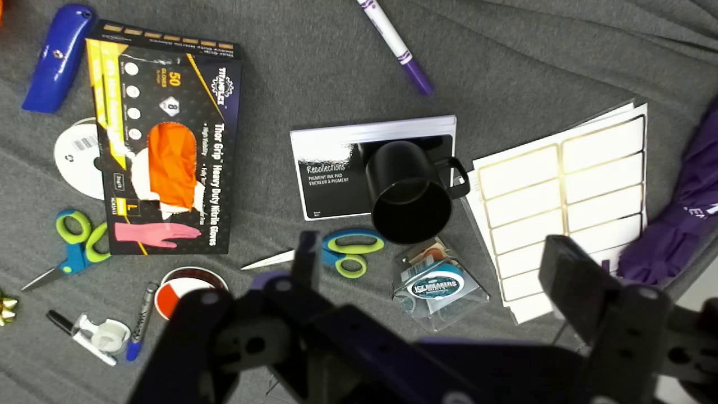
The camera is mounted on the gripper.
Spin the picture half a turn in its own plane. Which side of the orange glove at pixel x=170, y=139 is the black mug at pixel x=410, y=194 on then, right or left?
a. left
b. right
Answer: a
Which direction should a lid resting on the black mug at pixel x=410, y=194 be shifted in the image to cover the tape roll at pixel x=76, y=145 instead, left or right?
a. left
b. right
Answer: a
